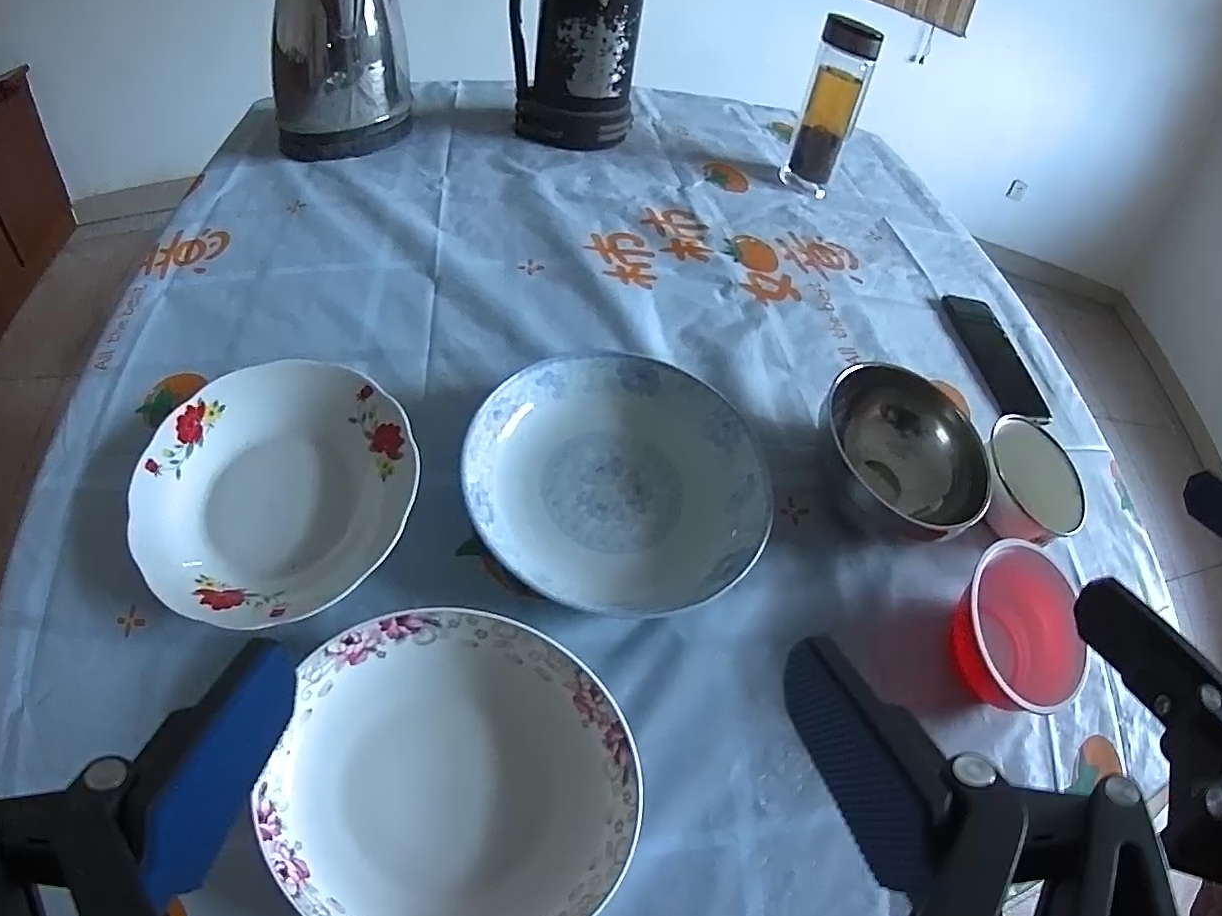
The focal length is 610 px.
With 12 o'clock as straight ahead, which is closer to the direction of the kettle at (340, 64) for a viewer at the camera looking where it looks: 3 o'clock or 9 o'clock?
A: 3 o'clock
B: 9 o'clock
B: 9 o'clock
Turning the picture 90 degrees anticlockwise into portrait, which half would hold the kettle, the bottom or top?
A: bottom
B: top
A: bottom
